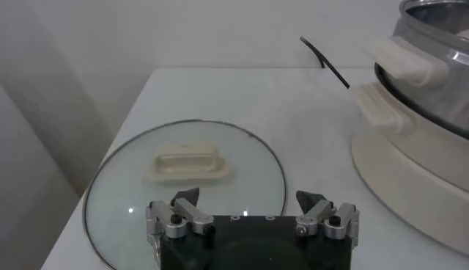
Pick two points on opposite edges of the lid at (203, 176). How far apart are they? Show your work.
Physical size ≈ 28.5 cm
Edges: (84, 228), (269, 149)
Size in pixels = √((269 − 84)² + (228 − 149)²) = 201 px
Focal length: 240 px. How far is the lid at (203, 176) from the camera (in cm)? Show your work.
Distance from the camera = focal length × physical size / size in pixels = 240 × 28.5 / 201 = 34.0 cm
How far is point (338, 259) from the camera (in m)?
0.124
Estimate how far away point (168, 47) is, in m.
0.602
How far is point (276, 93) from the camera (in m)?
0.550
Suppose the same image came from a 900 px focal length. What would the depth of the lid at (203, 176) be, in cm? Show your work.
Distance from the camera = focal length × physical size / size in pixels = 900 × 28.5 / 201 = 127.6 cm
